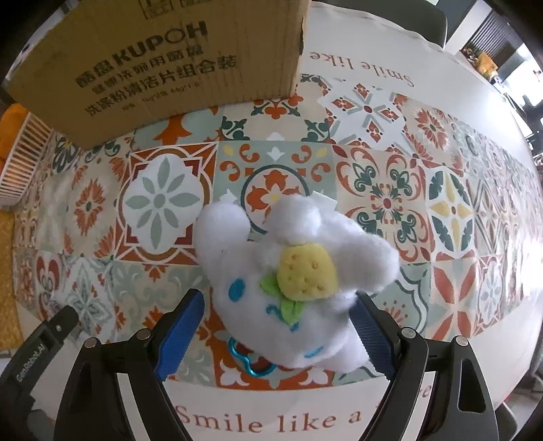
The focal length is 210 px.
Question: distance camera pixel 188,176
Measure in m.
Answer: 0.150 m

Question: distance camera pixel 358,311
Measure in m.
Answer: 0.093 m

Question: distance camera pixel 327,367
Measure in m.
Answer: 0.112 m

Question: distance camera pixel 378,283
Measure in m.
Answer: 0.078 m

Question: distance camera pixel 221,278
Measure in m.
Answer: 0.104 m

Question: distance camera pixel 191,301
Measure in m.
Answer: 0.097 m

